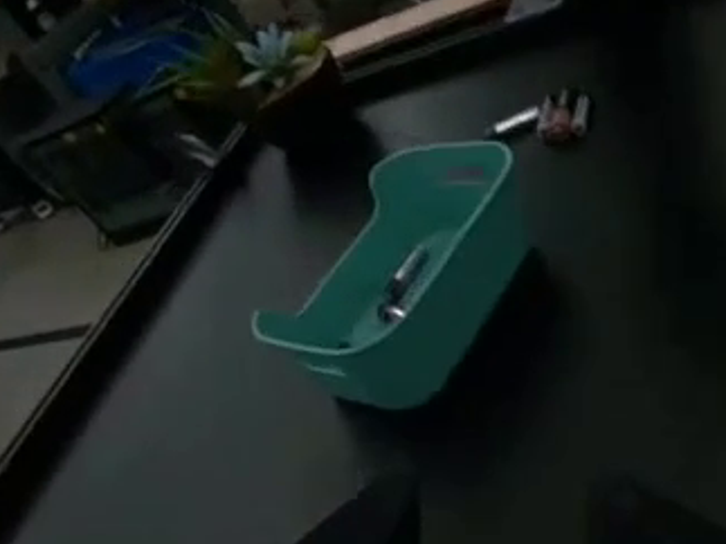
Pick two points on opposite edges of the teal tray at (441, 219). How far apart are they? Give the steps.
Actual size ≈ 15.5 cm
Edge pixels: (322, 383), (509, 152)
Size in the image = √((509 − 322)² + (383 − 152)²) = 297 px
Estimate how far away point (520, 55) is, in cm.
59.3
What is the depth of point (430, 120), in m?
0.590
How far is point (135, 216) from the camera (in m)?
2.925
